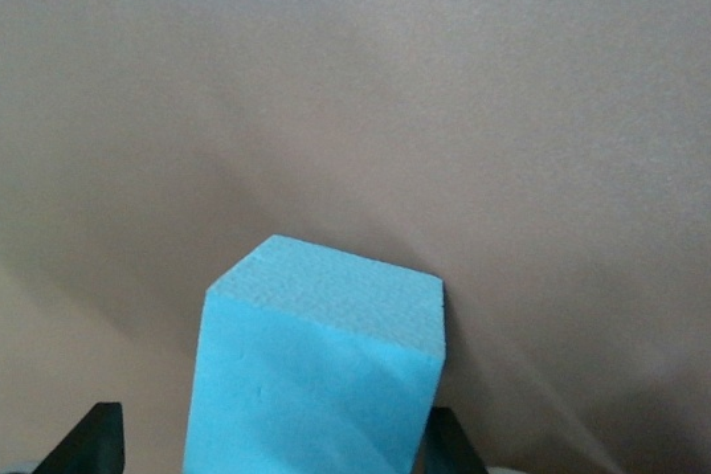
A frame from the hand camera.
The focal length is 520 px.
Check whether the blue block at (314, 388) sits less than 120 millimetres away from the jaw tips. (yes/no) yes
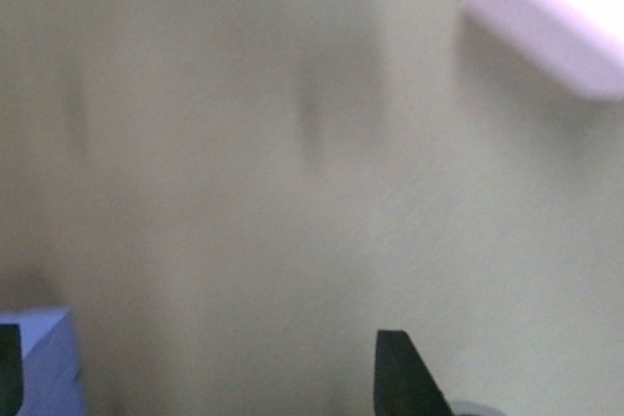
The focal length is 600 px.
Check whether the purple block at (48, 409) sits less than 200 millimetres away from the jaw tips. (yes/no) yes
